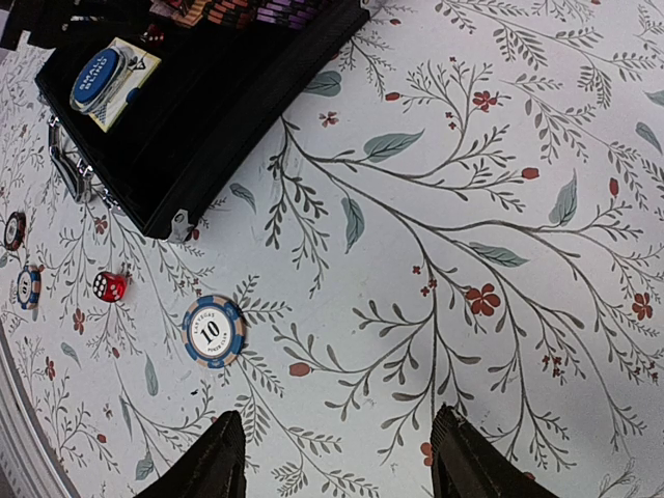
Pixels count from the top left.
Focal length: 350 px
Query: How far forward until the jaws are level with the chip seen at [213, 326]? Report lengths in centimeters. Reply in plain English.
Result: The along-axis distance from the fingertips to the chip seen at [213, 326] works out to 8.2 cm.
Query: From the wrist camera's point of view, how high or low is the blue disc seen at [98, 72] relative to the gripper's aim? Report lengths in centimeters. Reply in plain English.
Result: The up/down move of the end effector in its own frame that lines it up with the blue disc seen at [98, 72] is 12.0 cm up.
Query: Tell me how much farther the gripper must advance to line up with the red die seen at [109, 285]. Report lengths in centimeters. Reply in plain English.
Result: The red die seen at [109, 285] lies ahead of the gripper tips, along the gripper axis, by 10.1 cm.
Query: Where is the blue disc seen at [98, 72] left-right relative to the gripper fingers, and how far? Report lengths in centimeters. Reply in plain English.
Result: The horizontal offset in the image from the tool tip to the blue disc seen at [98, 72] is 17.8 cm to the left.
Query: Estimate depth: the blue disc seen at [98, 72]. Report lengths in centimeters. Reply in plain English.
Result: The picture puts the blue disc seen at [98, 72] at a depth of 20.2 cm.
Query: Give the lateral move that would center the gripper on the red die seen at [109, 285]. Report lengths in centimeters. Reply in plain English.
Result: The left/right gap between the gripper fingers and the red die seen at [109, 285] measures 14.2 cm to the left.
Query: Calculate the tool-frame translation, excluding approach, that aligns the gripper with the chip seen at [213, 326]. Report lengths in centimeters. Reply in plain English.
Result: The alignment correction needed for the chip seen at [213, 326] in the tool frame is 6.6 cm to the left and 2.7 cm down.
